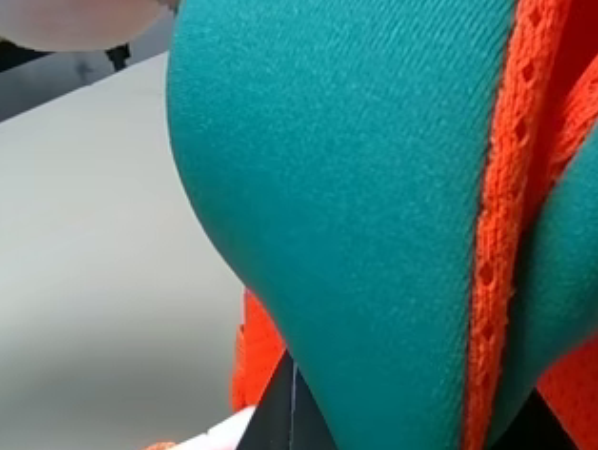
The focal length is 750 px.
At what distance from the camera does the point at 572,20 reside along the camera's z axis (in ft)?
0.230

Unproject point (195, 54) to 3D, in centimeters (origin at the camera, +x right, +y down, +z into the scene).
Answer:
(-1.1, -1.8, 8.1)

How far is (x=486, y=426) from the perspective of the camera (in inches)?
2.86

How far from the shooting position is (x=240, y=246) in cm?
8.3

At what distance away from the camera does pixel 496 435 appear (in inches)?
2.98

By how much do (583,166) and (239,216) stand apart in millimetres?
35

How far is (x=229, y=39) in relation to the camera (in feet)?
0.259

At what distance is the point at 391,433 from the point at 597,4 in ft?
0.151

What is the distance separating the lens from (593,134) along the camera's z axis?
2.64 inches

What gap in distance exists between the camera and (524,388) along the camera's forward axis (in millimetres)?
74

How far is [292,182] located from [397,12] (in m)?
0.019

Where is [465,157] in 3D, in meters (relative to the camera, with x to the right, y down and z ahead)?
(0.015, -0.006, 0.068)

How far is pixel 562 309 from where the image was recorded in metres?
0.069

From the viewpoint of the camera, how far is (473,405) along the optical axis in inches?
2.79

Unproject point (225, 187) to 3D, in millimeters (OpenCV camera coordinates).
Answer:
(-8, -4, 81)
